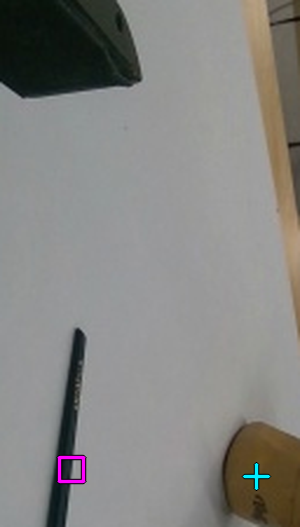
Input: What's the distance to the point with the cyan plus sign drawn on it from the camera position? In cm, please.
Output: approx. 39.3 centimeters
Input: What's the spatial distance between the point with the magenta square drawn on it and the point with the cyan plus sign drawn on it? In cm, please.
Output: approx. 20.6 centimeters
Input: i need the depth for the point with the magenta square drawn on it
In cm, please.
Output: approx. 24.1 centimeters
